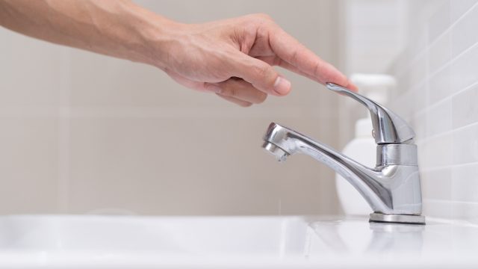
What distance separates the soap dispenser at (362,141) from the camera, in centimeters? The camera is 102.2 centimeters from the soap dispenser at (362,141).
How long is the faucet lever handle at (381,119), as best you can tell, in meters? 0.089 meters, roughly.
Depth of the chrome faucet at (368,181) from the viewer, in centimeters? Around 83.1 centimeters.
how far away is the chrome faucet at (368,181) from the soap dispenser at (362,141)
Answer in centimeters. Close to 19.5 centimeters.
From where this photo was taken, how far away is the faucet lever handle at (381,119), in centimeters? Looks like 83.8 centimeters.
